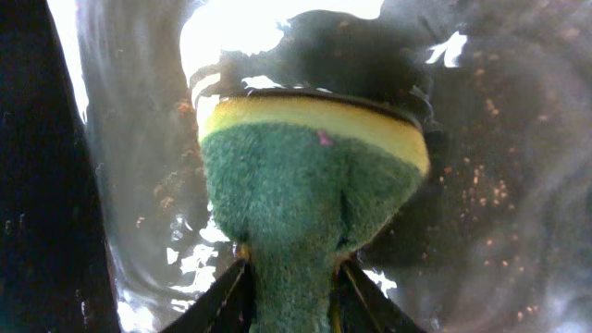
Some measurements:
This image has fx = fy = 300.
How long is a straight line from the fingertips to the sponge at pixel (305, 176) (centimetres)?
3.4
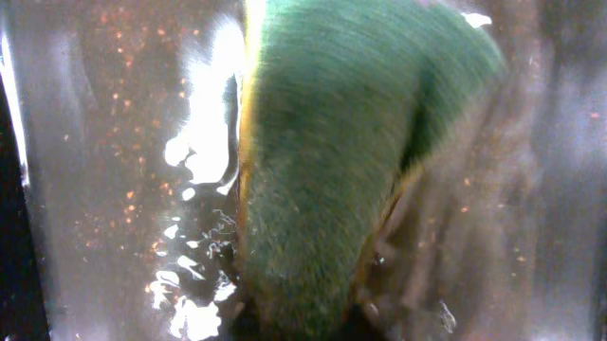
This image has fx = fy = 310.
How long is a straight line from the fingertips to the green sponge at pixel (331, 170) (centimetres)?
3.7
